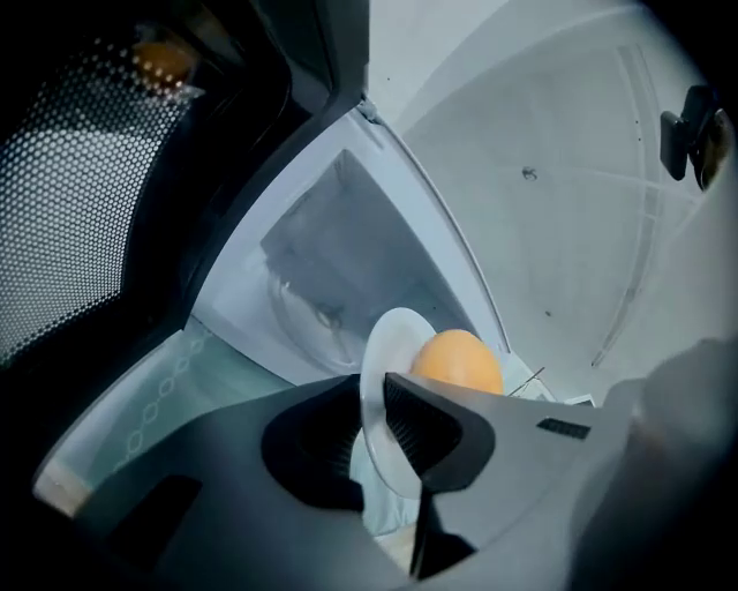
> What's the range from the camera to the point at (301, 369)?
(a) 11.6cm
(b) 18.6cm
b
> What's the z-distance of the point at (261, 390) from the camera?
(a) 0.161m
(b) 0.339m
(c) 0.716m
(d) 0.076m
a
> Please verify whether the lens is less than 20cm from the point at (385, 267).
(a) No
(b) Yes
a
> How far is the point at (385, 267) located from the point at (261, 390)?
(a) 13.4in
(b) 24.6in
a
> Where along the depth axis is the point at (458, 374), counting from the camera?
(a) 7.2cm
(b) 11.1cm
b
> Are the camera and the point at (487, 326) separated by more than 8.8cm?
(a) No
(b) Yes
b
